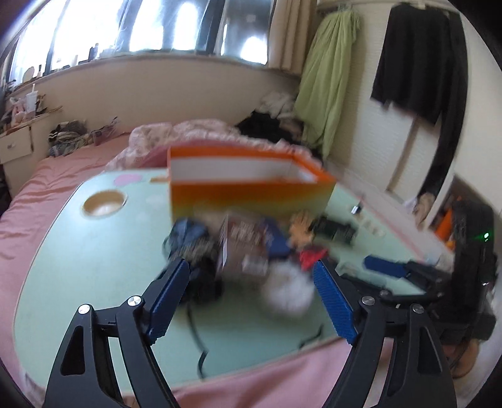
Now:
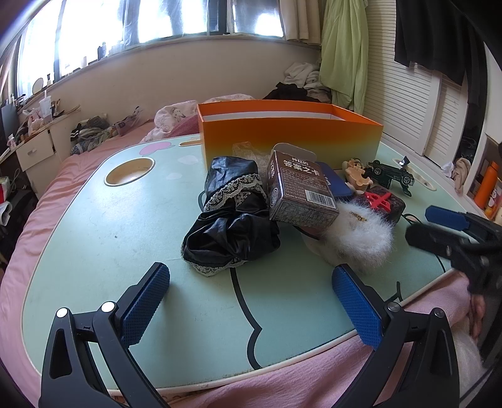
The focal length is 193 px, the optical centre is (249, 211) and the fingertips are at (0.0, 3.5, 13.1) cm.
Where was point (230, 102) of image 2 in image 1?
[198, 149]
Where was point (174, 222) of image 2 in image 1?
[143, 265]
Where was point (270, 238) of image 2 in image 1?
[214, 292]
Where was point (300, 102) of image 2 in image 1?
[262, 152]
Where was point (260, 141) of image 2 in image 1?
[219, 197]
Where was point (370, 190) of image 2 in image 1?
[308, 247]
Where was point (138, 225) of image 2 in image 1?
[112, 263]
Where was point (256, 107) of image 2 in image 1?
[221, 155]
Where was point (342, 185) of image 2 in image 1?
[282, 244]
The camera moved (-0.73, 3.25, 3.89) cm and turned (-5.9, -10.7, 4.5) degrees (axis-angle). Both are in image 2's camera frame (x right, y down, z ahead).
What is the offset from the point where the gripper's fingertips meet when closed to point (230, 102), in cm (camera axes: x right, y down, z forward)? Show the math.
Match in image 1: (198, 149)
Lens distortion: too large to triangulate
Depth by eye ≈ 24.5 cm
Right of the camera ≈ -2.7 cm
Down from the camera ≈ -15.5 cm
From the fingertips = (right, down, depth) - fingertips = (-2.7, -15.5, 24.5) - (0.0, 3.5, 13.1) = (-2.7, -19.0, 11.4) cm
Between the fingers? no
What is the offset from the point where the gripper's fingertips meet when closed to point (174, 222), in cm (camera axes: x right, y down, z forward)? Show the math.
Match in image 1: (143, 265)
Lens distortion: too large to triangulate
Depth by eye ≈ 14.8 cm
Right of the camera ≈ -6.1 cm
Down from the camera ≈ 0.9 cm
From the fingertips = (right, down, depth) - fingertips = (-6.1, 0.9, 14.8) - (0.0, 3.5, 13.1) = (-6.1, -2.6, 1.7) cm
Between the fingers? no
